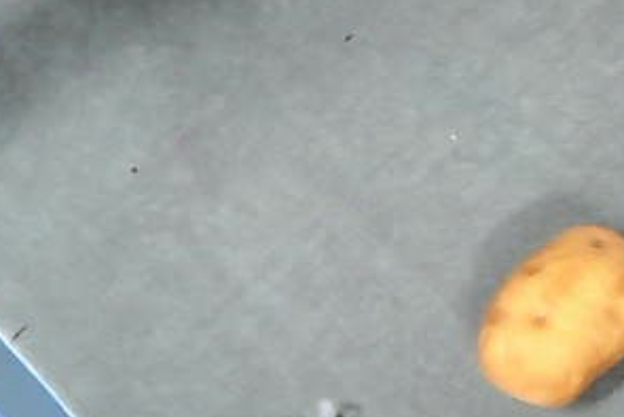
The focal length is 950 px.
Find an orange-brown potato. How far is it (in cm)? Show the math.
Position in the image: (570, 314)
Edges: (517, 267), (612, 363)
Size in the image = √((612 - 517)² + (363 - 267)²) = 135 px
Physical size ≈ 5.9 cm
Distance = focal length · physical size / size in the image = 950 · 5.9 / 135 = 41.5 cm
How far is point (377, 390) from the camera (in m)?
0.476
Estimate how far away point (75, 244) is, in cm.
52.9
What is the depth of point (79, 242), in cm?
53.0
